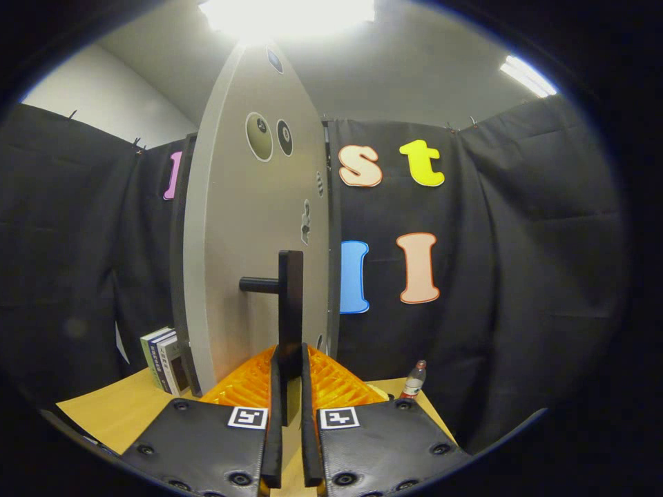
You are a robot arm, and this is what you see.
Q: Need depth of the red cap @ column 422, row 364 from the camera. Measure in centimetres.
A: 53.5
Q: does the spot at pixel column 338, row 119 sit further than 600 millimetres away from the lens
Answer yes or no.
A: Yes
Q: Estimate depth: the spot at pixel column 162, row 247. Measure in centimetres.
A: 79.2
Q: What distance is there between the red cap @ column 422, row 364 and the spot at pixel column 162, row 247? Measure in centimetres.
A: 111.2
